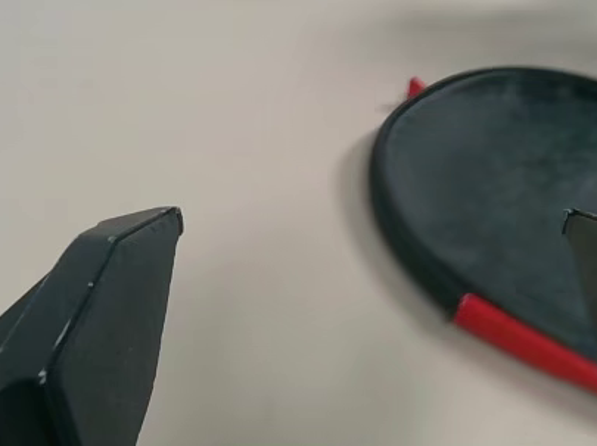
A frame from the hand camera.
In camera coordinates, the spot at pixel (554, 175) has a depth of 25.4 cm.
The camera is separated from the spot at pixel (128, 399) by 8.0 cm.
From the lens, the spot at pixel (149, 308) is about 9.0 cm away.
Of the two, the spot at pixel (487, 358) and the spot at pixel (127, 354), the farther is the spot at pixel (487, 358).
